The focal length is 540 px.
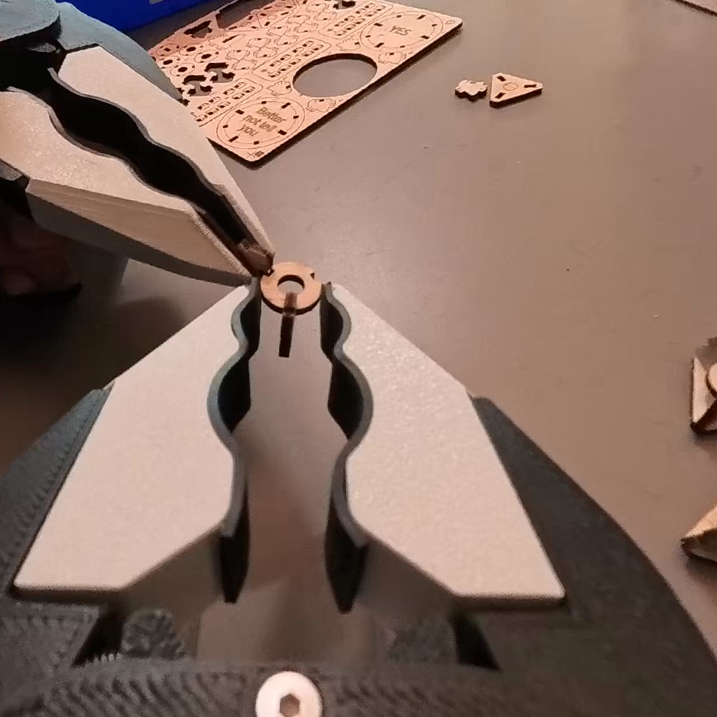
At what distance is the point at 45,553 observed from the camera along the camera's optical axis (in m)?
0.064

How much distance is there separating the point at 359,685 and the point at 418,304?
18.3cm

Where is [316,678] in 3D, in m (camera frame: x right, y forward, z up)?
(-0.005, 0.054, -0.031)

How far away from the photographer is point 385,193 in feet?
0.879

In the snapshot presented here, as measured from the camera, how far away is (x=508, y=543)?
73 millimetres

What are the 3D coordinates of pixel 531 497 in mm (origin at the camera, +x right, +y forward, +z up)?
(23, 80, -19)

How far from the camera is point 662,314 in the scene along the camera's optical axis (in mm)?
215

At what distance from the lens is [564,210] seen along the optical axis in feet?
0.823

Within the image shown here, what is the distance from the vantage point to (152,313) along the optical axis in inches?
9.26

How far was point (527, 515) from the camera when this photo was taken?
7.7cm

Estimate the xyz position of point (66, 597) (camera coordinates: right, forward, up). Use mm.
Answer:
(-35, 61, -28)

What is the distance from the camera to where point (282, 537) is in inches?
6.92

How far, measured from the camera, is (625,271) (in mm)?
228
